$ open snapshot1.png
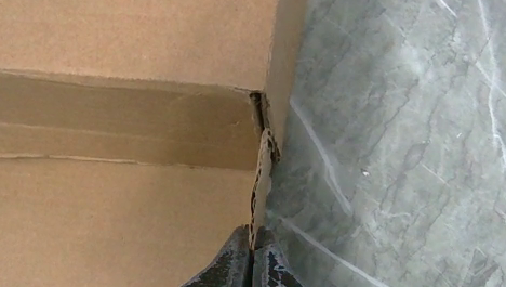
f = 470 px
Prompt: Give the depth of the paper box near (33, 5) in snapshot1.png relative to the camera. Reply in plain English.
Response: From where the picture was taken, the paper box near (33, 5) in snapshot1.png is about 13.1 cm away.

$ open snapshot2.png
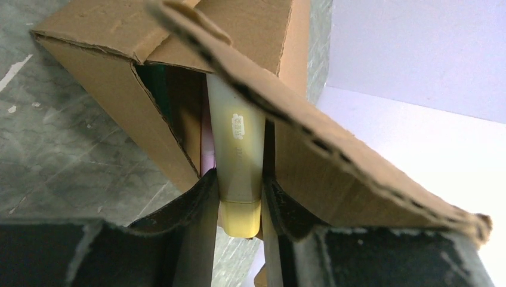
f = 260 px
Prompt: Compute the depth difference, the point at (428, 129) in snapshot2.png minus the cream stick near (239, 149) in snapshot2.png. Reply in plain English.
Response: Taking the cream stick near (239, 149) in snapshot2.png as the reference, the point at (428, 129) in snapshot2.png is farther away by 58.8 cm.

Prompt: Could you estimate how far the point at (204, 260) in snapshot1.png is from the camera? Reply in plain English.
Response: The picture puts the point at (204, 260) in snapshot1.png at a depth of 16.6 cm.

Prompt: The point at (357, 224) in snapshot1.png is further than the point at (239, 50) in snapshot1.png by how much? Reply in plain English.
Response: Seen from the camera, the point at (357, 224) in snapshot1.png lies further off than the point at (239, 50) in snapshot1.png by about 4.4 cm.

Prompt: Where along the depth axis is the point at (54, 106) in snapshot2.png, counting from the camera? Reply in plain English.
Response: The camera is separated from the point at (54, 106) in snapshot2.png by 12.7 cm.

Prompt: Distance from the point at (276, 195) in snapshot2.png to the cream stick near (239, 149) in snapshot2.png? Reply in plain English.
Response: Straight-line distance, the cream stick near (239, 149) in snapshot2.png to the point at (276, 195) in snapshot2.png: 2.7 cm.

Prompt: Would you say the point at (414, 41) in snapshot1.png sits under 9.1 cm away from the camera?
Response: no

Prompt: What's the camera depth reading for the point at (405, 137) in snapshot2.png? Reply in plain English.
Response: The scene depth at the point at (405, 137) in snapshot2.png is 71.0 cm.

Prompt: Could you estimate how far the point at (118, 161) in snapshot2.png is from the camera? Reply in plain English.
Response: The estimated depth of the point at (118, 161) in snapshot2.png from the camera is 17.2 cm.

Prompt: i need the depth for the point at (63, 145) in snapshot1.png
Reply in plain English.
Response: The point at (63, 145) in snapshot1.png is at a depth of 17.3 cm.

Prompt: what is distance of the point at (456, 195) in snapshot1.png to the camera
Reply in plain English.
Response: From the lens, the point at (456, 195) in snapshot1.png is about 16.6 cm away.

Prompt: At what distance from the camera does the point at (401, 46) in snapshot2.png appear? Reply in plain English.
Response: Seen from the camera, the point at (401, 46) in snapshot2.png lies at a depth of 59.3 cm.

